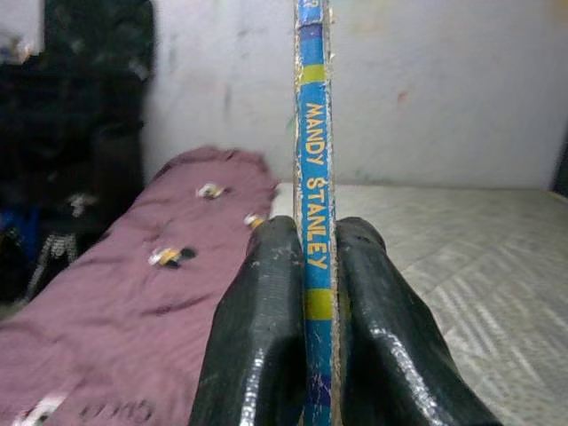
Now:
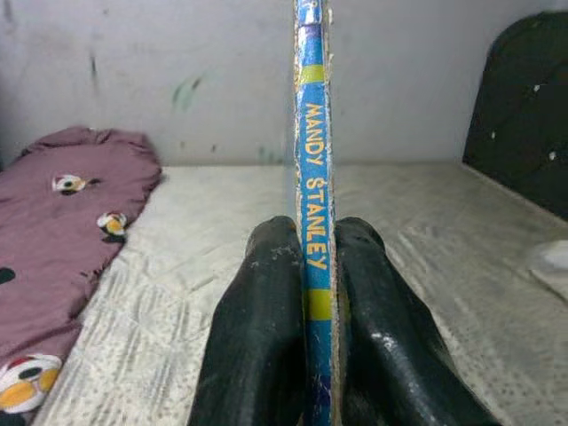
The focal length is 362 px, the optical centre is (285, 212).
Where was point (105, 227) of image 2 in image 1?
[250, 224]
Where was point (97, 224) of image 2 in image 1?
[243, 222]
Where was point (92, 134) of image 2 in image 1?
[220, 152]
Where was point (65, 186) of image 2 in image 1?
[206, 193]
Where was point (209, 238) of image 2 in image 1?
hidden
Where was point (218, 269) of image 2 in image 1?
hidden
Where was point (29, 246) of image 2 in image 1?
[197, 234]
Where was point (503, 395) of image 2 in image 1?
out of view
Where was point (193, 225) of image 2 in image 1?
hidden
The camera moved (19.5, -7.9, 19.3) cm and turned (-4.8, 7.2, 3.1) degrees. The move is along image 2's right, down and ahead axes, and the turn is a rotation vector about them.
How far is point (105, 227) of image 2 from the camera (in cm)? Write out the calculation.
Match in image 1: (250, 224)
Lens distortion: small
Without the rotation = (250, 224) rotated by (4.8, -7.2, -3.1) degrees = (203, 197)
Disparity in x = 203 − 105 = 98 px
Pixels from centre = 203 − 285 = -82 px
Depth = (focal length × move right − pixels from centre × move ahead) ÷ disparity = (362 × 19.5 − (-82) × 19.3) ÷ 98 = (7059 − (-1582.6)) ÷ 98 = 8641.6 ÷ 98 = 88.2 cm
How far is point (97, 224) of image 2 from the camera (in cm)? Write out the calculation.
Match in image 1: (243, 222)
Lens distortion: small
Without the rotation = (243, 222) rotated by (4.8, -7.2, -3.1) degrees = (196, 195)
Disparity in x = 196 − 97 = 99 px
Pixels from centre = 196 − 285 = -89 px
Depth = (focal length × move right − pixels from centre × move ahead) ÷ disparity = (362 × 19.5 − (-89) × 19.3) ÷ 99 = (7059 − (-1717.7)) ÷ 99 = 8776.7 ÷ 99 = 88.7 cm
